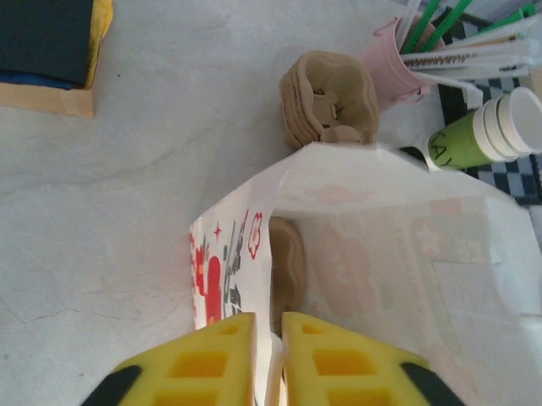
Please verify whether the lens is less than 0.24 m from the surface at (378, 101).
nope
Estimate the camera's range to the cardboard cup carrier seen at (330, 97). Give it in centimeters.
around 41.6 cm
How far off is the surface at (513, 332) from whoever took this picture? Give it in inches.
around 6.6 in
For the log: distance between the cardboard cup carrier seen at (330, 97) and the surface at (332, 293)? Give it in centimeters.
around 24.2 cm
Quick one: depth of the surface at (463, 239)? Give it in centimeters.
around 18.3 cm
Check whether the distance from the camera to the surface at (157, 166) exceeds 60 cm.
nope
